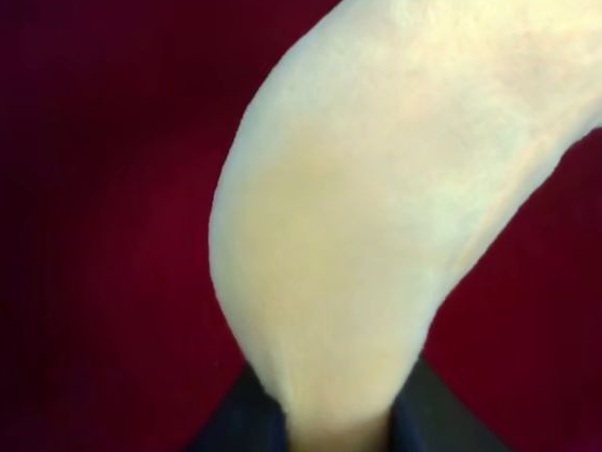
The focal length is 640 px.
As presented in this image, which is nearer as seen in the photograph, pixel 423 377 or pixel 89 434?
pixel 423 377

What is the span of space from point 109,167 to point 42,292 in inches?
2.26

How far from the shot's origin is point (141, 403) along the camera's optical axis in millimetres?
266

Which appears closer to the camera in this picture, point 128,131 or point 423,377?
point 423,377

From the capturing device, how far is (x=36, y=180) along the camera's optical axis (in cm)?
26.8

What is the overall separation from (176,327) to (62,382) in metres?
0.05

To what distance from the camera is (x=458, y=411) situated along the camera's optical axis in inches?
3.48

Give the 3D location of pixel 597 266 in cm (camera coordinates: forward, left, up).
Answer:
(26.7, -12.2, -1.7)

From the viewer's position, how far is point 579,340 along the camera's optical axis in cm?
26.6

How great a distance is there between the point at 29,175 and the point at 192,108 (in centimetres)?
7.2

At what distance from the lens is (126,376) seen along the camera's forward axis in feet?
0.87

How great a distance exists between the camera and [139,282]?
0.27 meters

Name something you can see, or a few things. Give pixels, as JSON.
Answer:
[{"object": "banana", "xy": [394, 172]}]

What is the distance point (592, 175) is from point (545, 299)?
2.17 inches

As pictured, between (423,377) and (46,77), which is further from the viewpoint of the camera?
(46,77)

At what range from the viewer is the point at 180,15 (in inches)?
10.62

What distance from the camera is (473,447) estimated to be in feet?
0.26

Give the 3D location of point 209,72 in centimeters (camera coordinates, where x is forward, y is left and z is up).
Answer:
(26.9, 3.8, 6.4)
